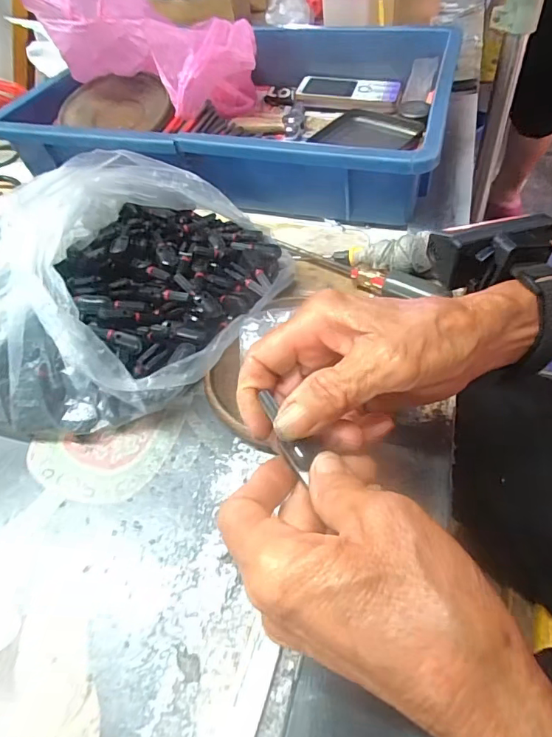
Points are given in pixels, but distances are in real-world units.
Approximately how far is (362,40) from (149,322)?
1.382 ft

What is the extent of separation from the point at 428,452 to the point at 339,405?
3.75 inches

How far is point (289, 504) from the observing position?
20.2 centimetres

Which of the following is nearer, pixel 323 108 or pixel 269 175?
pixel 269 175

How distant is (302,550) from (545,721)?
0.246 ft

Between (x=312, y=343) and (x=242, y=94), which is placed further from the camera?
(x=242, y=94)

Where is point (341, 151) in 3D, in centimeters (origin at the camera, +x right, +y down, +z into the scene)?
(5.0, -16.7, 34.2)

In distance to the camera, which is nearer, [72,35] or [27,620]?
[27,620]

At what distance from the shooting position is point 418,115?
0.460 metres

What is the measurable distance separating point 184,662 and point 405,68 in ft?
1.932

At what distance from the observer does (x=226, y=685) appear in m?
0.228

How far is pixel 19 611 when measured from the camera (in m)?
0.261

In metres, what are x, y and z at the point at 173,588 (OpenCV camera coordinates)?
(-0.050, 0.109, 0.256)

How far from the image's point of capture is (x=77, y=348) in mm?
280

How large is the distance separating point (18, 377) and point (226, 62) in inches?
13.52

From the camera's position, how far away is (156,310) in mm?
343

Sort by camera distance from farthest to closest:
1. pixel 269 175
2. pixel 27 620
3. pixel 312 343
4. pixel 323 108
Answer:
pixel 323 108, pixel 269 175, pixel 27 620, pixel 312 343

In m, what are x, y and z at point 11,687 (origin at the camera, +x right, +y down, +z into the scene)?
(-0.119, 0.144, 0.243)

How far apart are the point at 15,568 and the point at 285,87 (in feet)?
1.791

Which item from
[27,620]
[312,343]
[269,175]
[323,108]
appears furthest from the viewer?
[323,108]

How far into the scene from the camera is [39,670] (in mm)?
245

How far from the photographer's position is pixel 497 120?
2.339 feet

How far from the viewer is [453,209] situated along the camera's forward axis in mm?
390
